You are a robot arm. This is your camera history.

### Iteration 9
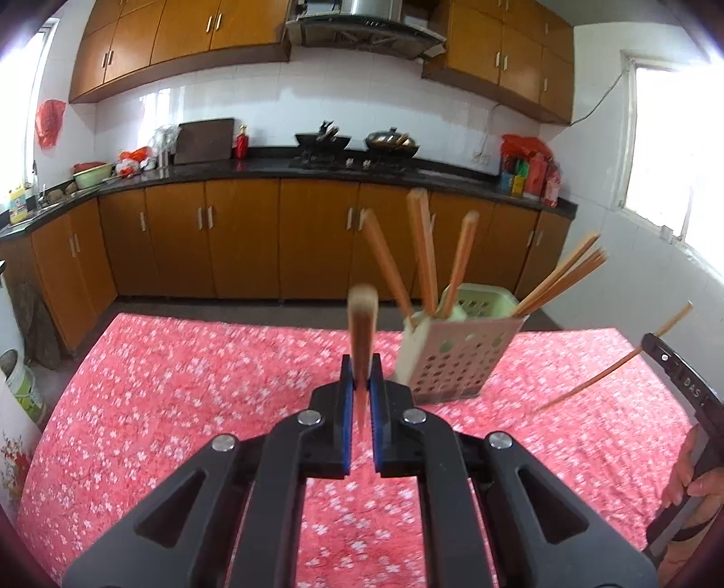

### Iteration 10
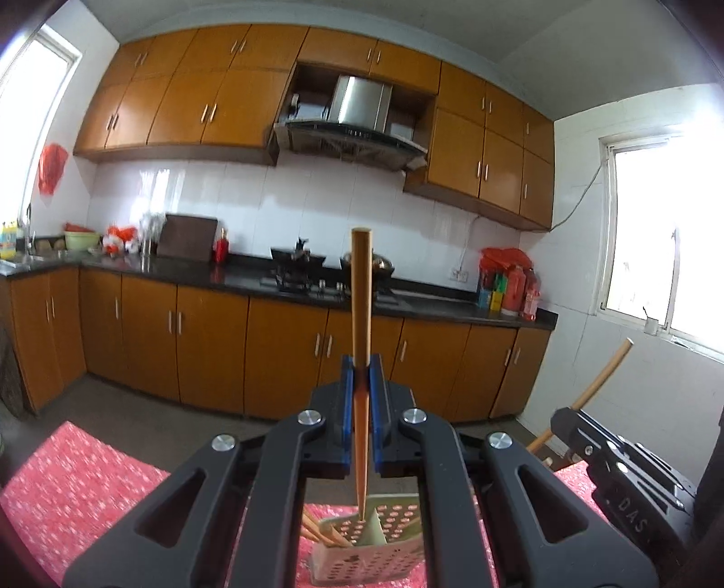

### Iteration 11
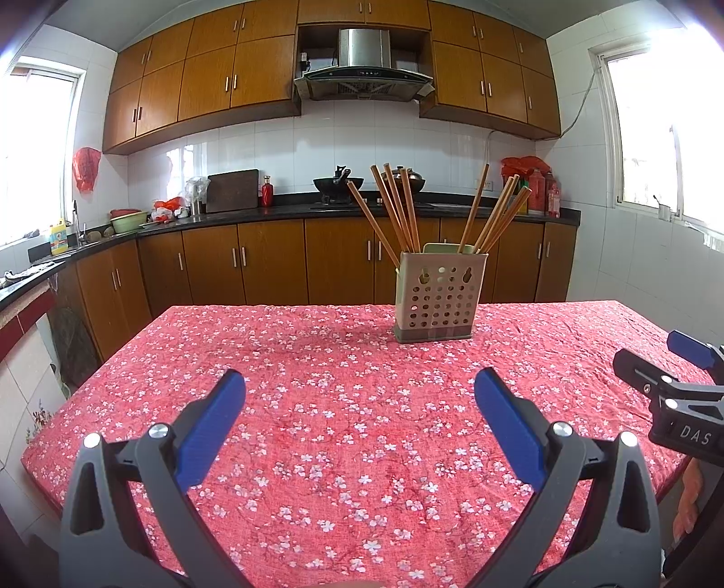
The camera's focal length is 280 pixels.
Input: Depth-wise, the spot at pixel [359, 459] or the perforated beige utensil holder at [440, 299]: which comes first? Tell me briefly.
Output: The nearer one is the spot at pixel [359, 459].
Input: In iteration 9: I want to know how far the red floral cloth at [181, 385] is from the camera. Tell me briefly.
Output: The red floral cloth at [181, 385] sits about 287 mm away.
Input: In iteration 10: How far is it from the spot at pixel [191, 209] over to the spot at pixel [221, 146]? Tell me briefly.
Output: It comes to 545 mm.
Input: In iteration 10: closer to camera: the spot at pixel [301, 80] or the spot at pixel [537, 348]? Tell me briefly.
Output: Should be the spot at pixel [301, 80].
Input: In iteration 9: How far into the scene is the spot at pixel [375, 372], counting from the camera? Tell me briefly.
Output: Around 106 mm.
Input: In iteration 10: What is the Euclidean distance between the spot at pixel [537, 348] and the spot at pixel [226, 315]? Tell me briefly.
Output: I get 1858 mm.
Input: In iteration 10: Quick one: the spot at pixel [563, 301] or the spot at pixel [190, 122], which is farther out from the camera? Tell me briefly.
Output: The spot at pixel [563, 301] is deeper.
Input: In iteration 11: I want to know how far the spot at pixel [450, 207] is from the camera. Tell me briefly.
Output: The spot at pixel [450, 207] sits about 1691 mm away.
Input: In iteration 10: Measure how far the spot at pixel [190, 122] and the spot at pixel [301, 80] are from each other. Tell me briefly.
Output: roughly 749 mm
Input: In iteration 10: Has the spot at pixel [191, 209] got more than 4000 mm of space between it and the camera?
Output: no
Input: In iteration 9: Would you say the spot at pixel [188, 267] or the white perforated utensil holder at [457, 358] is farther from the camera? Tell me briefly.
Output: I'd go with the spot at pixel [188, 267].
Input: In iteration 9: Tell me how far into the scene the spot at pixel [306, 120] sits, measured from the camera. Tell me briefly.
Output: It's about 1461 mm away.
